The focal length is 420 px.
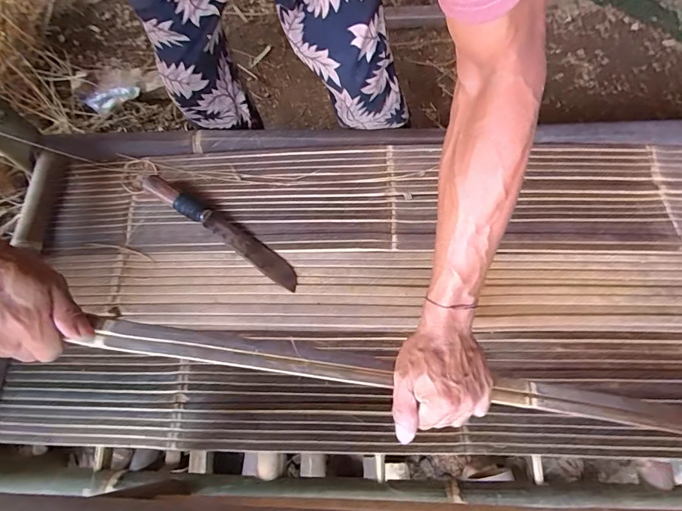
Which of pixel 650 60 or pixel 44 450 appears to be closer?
pixel 44 450

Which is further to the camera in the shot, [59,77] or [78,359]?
[59,77]

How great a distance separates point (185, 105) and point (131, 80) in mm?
681

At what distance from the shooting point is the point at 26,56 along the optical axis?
1.222 meters

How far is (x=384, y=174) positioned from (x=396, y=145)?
0.203 ft

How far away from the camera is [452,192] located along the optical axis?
0.365 meters

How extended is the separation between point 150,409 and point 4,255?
14.75 inches

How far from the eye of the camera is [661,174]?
0.734 meters

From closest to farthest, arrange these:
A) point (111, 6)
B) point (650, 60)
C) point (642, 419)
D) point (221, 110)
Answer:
point (642, 419), point (221, 110), point (650, 60), point (111, 6)

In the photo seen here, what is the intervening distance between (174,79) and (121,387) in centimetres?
49.9

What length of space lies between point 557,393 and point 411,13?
4.149ft

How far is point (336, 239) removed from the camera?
0.714 metres

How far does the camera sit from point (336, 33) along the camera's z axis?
59.8 cm

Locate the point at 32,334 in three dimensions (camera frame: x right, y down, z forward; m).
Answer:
(-0.252, 0.065, 0.341)

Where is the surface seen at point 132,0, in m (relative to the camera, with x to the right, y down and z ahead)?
(-0.302, -0.368, 0.603)

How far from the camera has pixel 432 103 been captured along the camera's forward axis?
121.2cm

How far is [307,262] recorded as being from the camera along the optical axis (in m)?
0.700

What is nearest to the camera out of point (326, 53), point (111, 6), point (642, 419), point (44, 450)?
point (642, 419)

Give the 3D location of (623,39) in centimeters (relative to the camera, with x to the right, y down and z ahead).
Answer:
(84.9, -65.1, 125.3)

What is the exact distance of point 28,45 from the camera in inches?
49.02

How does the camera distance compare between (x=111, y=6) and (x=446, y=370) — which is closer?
(x=446, y=370)

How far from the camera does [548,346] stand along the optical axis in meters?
0.639

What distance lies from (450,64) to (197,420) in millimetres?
1177
